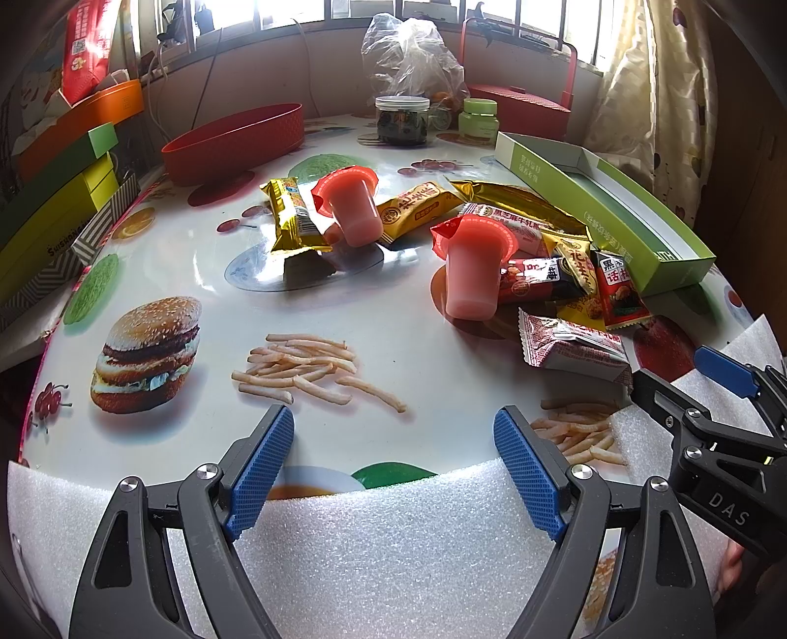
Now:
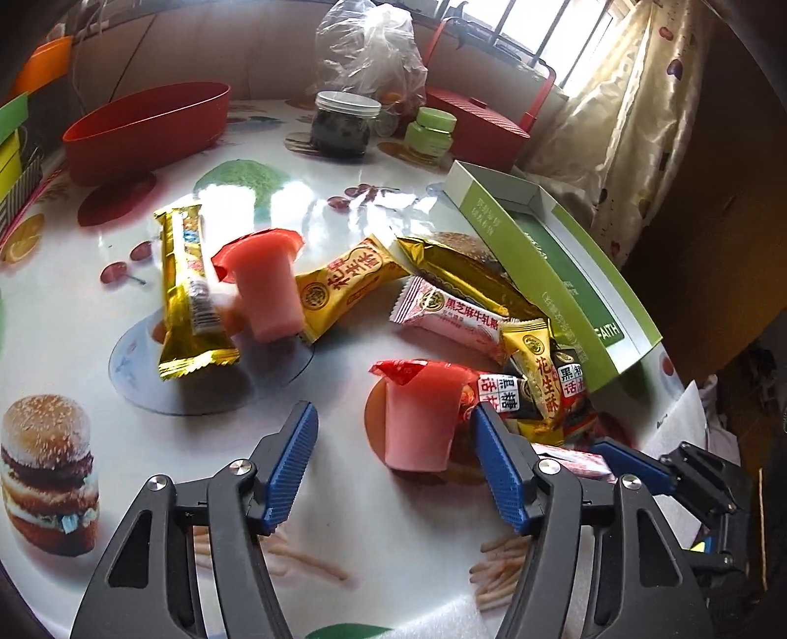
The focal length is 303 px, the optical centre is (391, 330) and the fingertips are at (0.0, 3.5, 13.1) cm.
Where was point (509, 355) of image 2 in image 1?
[551, 248]
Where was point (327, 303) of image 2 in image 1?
[399, 218]
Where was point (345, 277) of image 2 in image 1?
[411, 201]
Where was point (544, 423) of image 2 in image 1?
[586, 297]
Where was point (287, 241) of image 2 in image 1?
[364, 176]
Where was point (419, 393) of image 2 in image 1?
[465, 242]
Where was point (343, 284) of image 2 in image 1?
[410, 205]
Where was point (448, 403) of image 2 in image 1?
[488, 250]
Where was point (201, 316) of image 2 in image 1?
[305, 225]
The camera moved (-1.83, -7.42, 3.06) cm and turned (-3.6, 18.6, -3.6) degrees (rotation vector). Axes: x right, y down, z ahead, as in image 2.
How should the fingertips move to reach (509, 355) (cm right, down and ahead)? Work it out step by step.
In image 1: (551, 248)
Lens distortion: too large to triangulate
Depth by eye ≈ 16.0 cm
Right of the camera ≈ 6.6 cm
Down from the camera ≈ 1.4 cm
Offset = (right, down, depth) − fingertips = (6.6, 1.4, 16.0) − (0.0, 3.5, 13.1) = (6.6, -2.1, 2.9) cm
Between the fingers? no
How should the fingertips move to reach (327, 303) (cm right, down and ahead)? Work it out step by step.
In image 1: (399, 218)
Lens distortion: small
Without the rotation = (399, 218) rotated by (3.6, -18.6, 3.6) degrees = (305, 188)
Parallax in y = 188 − 303 = -115 px
Pixels from centre = 188 − 330 = -142 px
Depth = (focal length × move down − pixels from centre × move ahead) ÷ parallax = (303 × (-7.42) − (-142) × 3.06) ÷ (-115) = (-2248.26 − (-434.52)) ÷ (-115) = -1813.74 ÷ (-115) = 15.8 cm
Right of the camera = (x − centre x) × depth ÷ focal length = (327 − 391) × 15.8 ÷ 303 = -3.3 cm
Down from the camera = (y − centre y) × depth ÷ focal length = (303 − 330) × 15.8 ÷ 303 = -1.4 cm
Offset = (right, down, depth) − fingertips = (-3.3, -1.4, 15.8) − (0.0, 3.5, 13.1) = (-3.3, -4.9, 2.7) cm
Between the fingers? no
